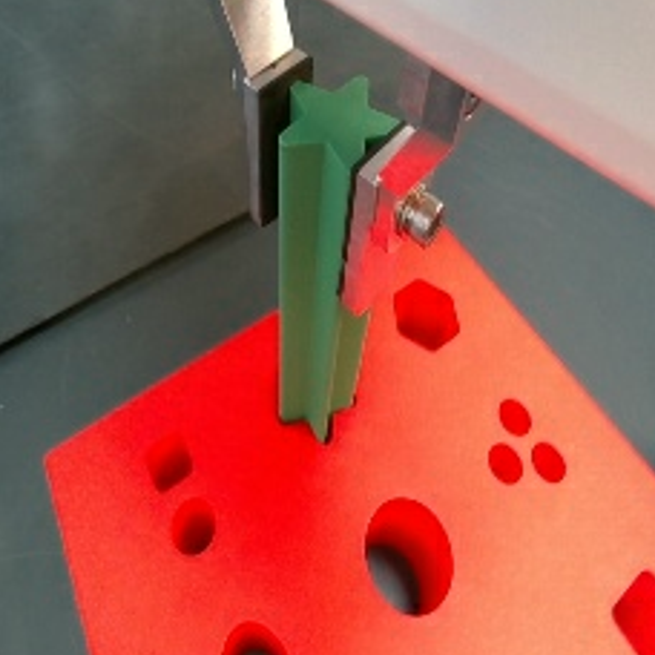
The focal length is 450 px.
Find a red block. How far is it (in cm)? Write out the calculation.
Location: (199, 527)
Edges: (47, 463), (644, 463)
Span in pixels = 644 - 47 = 597 px
Real span: about 26.6 cm
Depth = focal length * real span / span in pixels = 450 * 26.6 / 597 = 20.1 cm
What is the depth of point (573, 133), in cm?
6.5
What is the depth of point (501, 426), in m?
0.21
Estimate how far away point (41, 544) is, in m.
0.23
